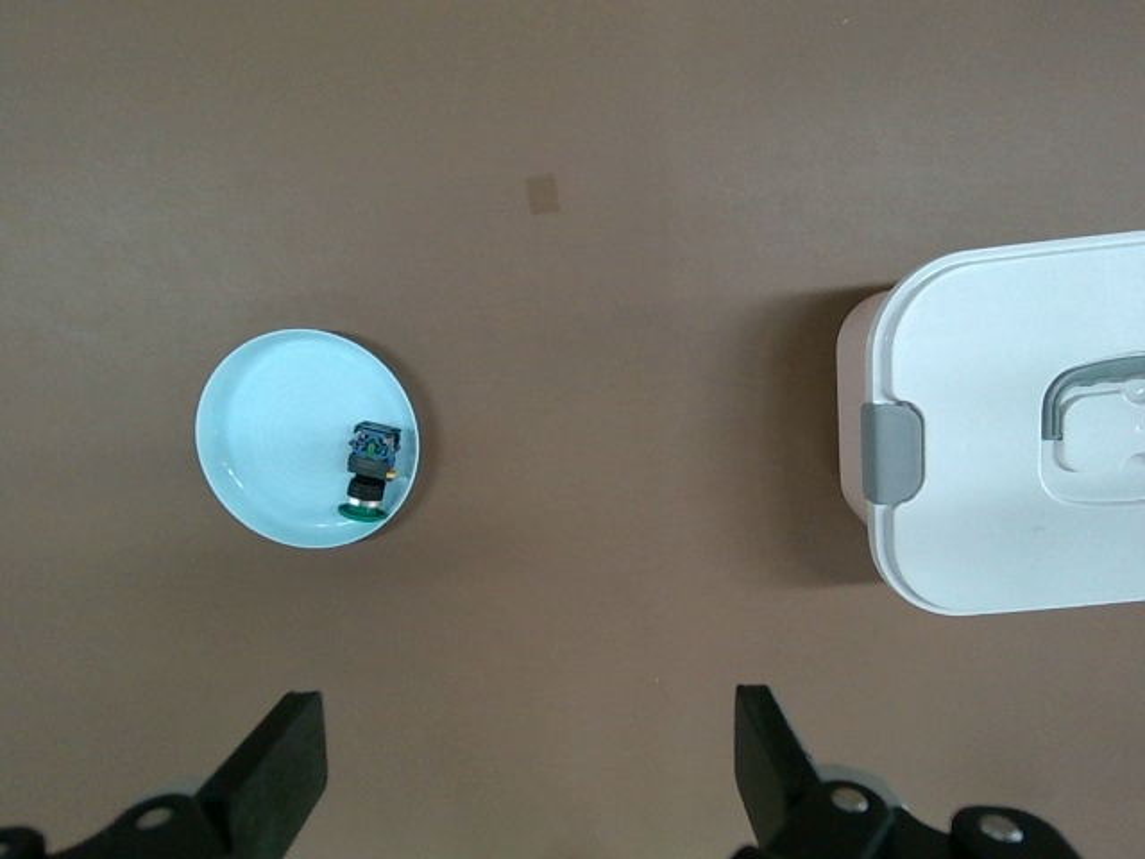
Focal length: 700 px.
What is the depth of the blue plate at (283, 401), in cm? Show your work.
Actual size ≈ 18.2 cm
Opposite edges: (197, 438), (417, 438)
Size in the image = 417 − 197 = 220 px
Distance = focal length × actual size / size in the image = 700 × 18.2 / 220 = 57.9 cm
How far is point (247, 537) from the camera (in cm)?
60.5
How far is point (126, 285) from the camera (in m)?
0.563
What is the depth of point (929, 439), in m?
0.430
